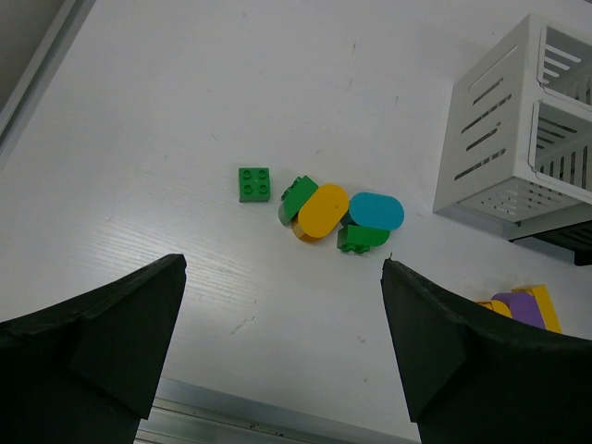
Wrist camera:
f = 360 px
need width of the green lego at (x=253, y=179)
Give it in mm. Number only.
30
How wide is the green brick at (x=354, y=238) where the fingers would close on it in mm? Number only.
28
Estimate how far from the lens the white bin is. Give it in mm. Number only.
317
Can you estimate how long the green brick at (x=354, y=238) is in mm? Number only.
51
